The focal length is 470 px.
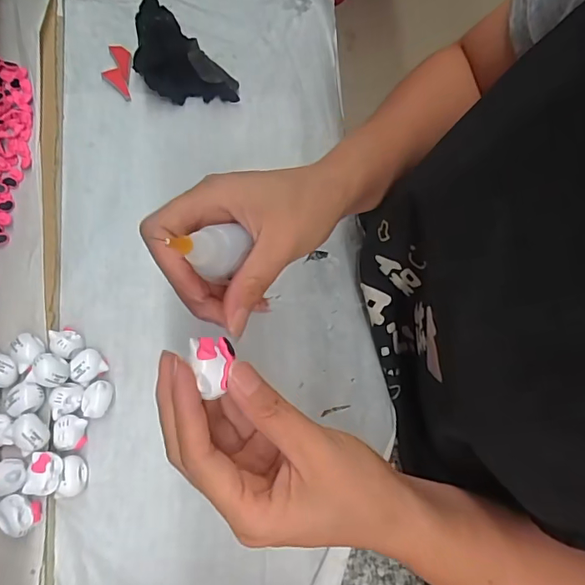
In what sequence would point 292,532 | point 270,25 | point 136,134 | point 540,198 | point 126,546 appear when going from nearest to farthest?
1. point 292,532
2. point 540,198
3. point 126,546
4. point 136,134
5. point 270,25

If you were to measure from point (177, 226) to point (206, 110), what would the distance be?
0.224 m

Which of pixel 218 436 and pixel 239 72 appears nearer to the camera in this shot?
pixel 218 436

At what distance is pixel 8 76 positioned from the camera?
0.359m

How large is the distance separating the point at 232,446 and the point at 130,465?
139 millimetres

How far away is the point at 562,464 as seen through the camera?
0.682 feet

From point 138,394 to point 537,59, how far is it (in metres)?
0.311

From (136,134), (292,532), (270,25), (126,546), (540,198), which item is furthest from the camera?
(270,25)

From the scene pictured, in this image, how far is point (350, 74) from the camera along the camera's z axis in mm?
1491

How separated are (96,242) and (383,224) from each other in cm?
21.7

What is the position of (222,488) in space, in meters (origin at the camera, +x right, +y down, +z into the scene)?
(-0.029, 0.078, 0.190)

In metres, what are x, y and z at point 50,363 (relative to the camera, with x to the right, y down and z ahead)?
(-0.162, 0.047, 0.302)

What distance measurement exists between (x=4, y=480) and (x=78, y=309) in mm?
123

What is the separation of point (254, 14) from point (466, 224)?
12.08 inches

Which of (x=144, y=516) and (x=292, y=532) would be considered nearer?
(x=292, y=532)

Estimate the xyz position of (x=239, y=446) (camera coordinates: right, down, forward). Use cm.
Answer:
(-2.6, 7.4, 22.8)

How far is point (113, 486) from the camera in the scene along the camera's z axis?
1.055ft

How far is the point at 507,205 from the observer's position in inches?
9.07

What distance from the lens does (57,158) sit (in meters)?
0.358

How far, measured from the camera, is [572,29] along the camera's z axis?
221mm

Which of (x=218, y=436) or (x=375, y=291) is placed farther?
(x=375, y=291)

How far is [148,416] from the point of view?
33.1 centimetres

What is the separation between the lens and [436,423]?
0.964 ft
